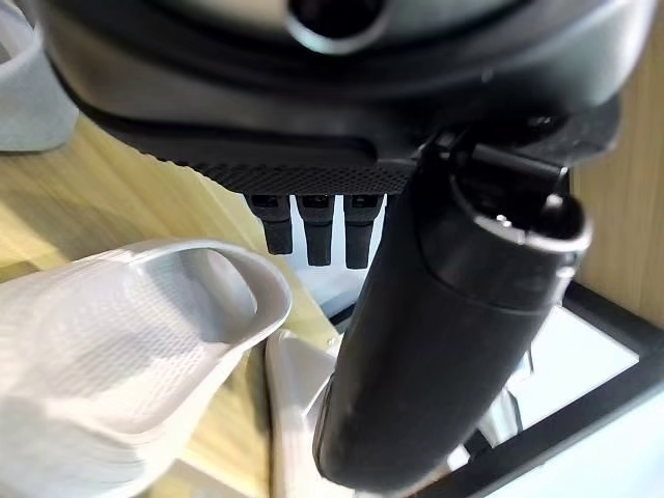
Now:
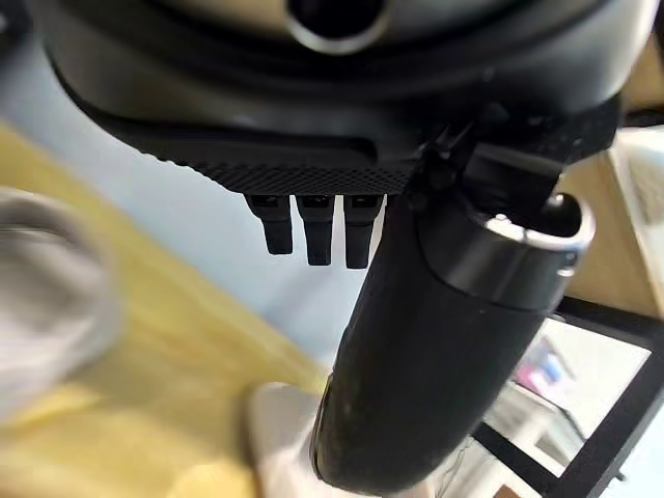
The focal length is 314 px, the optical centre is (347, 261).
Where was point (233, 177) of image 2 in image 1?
on the gripper
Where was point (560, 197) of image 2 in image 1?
on the gripper
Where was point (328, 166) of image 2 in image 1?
on the gripper
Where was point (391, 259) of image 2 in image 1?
on the gripper
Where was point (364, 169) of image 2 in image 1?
on the gripper
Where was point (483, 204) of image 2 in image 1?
on the gripper
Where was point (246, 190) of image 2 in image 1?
on the gripper
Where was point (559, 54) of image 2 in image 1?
on the gripper
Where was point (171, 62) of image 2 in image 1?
on the gripper
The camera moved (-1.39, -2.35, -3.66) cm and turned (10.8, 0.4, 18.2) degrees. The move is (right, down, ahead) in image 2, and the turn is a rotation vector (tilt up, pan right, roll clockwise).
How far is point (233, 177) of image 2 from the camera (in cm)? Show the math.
Same point in image 1: it moves with the camera, so can't triangulate
Depth: about 7.4 cm
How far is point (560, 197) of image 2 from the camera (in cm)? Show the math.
Same point in image 1: it moves with the camera, so can't triangulate
Depth: about 5.9 cm
